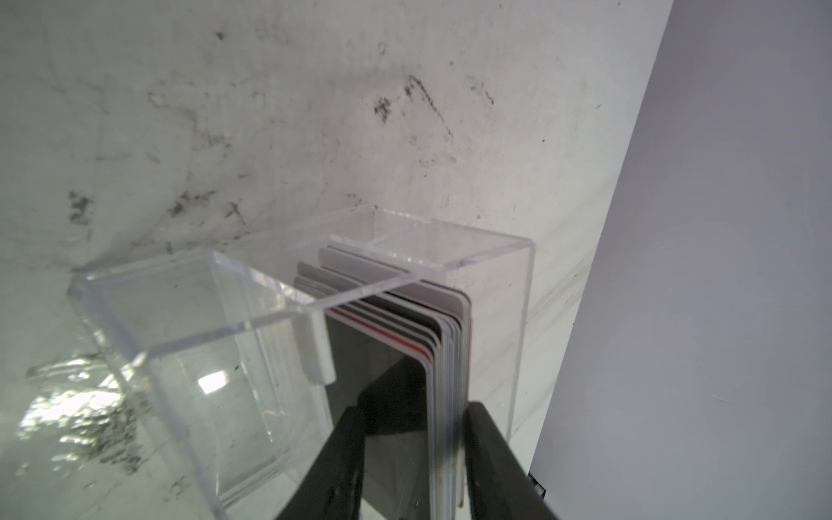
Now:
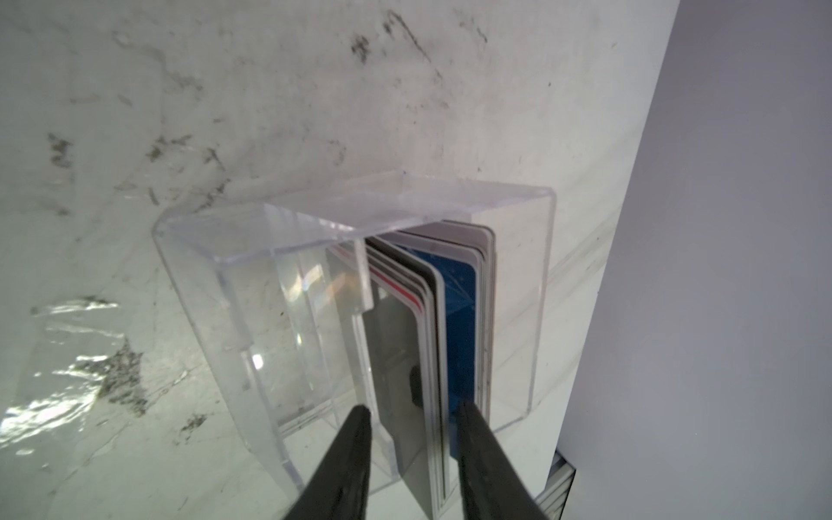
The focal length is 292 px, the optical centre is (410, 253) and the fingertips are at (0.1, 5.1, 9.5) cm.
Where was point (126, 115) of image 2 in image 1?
[152, 172]
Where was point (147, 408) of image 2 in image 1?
[139, 465]
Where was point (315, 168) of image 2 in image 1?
[330, 220]
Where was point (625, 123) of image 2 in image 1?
[603, 174]
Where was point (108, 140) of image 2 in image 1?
[130, 197]
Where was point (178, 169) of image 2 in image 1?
[198, 224]
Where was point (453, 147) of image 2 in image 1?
[457, 197]
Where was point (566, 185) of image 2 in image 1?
[551, 229]
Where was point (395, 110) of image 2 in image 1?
[409, 164]
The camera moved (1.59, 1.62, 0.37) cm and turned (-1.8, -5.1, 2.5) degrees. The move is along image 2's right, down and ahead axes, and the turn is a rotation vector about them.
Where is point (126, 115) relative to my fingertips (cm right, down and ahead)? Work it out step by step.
Match in image 1: (152, 172)
Lens distortion: small
With the camera's turn undone = (152, 172) rotated by (1.8, 5.1, -2.5) degrees = (190, 178)
Disparity in x = 190 − 126 = 64 px
Pixels from centre = 190 − 410 = -220 px
Depth = (focal length × move right − pixels from centre × move ahead) ÷ disparity = (292 × 1.59 − (-220) × 0.37) ÷ 64 = (464.28 − (-81.4)) ÷ 64 = 545.68 ÷ 64 = 8.5 cm
Right of the camera ≈ -8.3 cm
Down from the camera ≈ -3.8 cm
From the fingertips = (right, down, depth) − fingertips = (-8.3, -3.8, 8.5) − (0.1, 5.1, 9.5) = (-8.4, -8.9, -1.0) cm
Is that point where the fingertips would close? no
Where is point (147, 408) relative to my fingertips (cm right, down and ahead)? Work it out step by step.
Match in image 1: (139, 465)
Lens distortion: small
With the camera's turn undone = (139, 465) rotated by (1.8, 5.1, -2.5) degrees = (197, 447)
Disparity in x = 197 − 147 = 50 px
Pixels from centre = 197 − 410 = -213 px
Depth = (focal length × move right − pixels from centre × move ahead) ÷ disparity = (292 × 1.59 − (-213) × 0.37) ÷ 50 = (464.28 − (-78.81)) ÷ 50 = 543.09 ÷ 50 = 10.9 cm
Right of the camera ≈ -9.9 cm
Down from the camera ≈ 5.4 cm
From the fingertips = (right, down, depth) − fingertips = (-9.9, 5.4, 10.9) − (0.1, 5.1, 9.5) = (-10.0, 0.3, 1.4) cm
Is that point where the fingertips would close? no
